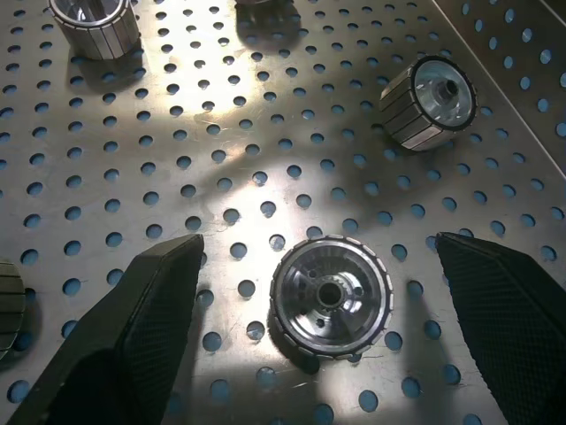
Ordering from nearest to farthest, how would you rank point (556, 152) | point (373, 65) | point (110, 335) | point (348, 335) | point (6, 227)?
point (110, 335)
point (348, 335)
point (6, 227)
point (556, 152)
point (373, 65)

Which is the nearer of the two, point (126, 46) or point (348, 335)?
point (348, 335)

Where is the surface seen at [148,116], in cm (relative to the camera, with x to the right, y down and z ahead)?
(-6.3, -4.6, 16.0)

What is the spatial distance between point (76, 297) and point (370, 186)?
12.1cm

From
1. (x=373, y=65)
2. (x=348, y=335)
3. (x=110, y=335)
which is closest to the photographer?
(x=110, y=335)

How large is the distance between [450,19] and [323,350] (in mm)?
208

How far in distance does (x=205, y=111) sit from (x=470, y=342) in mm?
139

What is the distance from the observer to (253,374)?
0.113 meters

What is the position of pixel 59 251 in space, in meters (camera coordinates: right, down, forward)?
(-0.084, 0.013, 0.128)

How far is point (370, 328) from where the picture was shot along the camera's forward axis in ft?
0.336

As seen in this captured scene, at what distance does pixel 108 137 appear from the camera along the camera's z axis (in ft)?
0.501

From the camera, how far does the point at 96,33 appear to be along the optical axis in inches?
6.26

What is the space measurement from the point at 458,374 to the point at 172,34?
205 millimetres

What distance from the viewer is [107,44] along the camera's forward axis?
16.7 cm

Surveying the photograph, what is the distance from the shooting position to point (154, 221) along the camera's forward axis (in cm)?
13.5

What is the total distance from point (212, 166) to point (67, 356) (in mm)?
103

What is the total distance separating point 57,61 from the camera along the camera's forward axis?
0.172m

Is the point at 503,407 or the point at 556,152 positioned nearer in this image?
the point at 503,407

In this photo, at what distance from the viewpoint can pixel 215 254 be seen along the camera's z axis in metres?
0.131

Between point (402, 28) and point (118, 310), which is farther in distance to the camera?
point (402, 28)

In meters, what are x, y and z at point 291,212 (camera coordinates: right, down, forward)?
(0.003, -0.001, 0.140)

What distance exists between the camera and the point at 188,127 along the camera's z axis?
0.516ft
